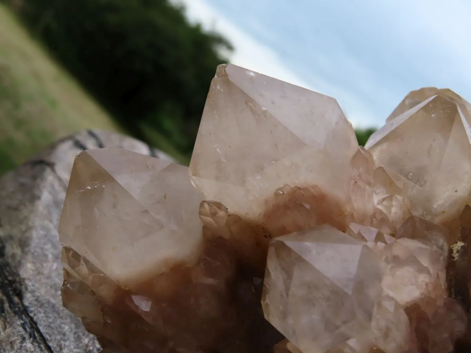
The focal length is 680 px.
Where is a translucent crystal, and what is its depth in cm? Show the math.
Pixel: (269, 142)
Endpoints: (197, 138), (356, 146)
Span in pixels = √((356 − 197)² + (146 − 138)²) = 159 px
Real span ≈ 2.6 cm
Depth = focal length × real span ÷ span in pixels = 680 × 2.6 ÷ 159 = 11.1 cm
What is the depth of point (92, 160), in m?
0.12
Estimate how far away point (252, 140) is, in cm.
11.0
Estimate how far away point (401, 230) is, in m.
0.11
